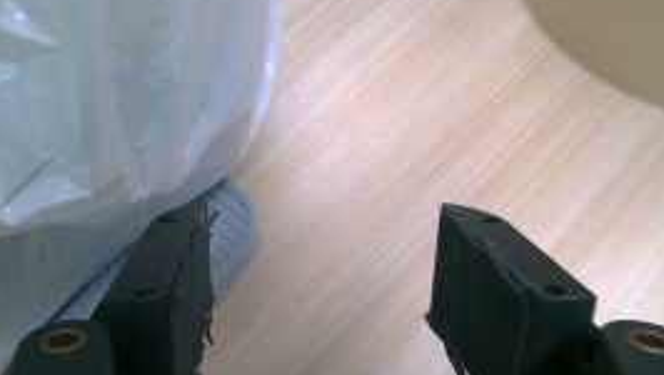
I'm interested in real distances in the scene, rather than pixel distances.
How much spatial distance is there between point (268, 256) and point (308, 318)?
0.02 m

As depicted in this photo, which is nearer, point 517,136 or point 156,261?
point 156,261

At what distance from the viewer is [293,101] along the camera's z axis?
194mm

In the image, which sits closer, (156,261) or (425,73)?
(156,261)

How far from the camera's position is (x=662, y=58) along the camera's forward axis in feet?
0.68

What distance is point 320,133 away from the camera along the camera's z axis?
18.8 cm

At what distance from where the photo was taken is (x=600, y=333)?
0.239 ft

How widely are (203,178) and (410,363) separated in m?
0.08

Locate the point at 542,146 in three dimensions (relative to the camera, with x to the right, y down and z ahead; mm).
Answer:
(70, -13, 190)

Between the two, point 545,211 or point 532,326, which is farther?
point 545,211

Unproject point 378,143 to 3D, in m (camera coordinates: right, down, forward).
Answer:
(0.015, -0.015, 0.187)

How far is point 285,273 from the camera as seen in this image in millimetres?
164

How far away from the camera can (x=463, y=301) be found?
94mm

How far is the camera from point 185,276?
85mm

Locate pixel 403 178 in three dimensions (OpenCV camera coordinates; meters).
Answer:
(0.023, -0.003, 0.181)

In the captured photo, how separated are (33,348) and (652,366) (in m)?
0.07

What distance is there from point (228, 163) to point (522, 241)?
105mm

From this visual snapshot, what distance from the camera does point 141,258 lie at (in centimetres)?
8.3

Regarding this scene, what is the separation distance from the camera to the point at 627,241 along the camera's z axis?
0.17 m

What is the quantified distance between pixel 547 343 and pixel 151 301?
0.06 meters

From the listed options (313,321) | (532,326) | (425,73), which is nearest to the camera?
(532,326)

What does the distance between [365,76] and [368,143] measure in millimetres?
29

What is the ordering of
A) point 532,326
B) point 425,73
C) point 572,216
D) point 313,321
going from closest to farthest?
point 532,326, point 313,321, point 572,216, point 425,73
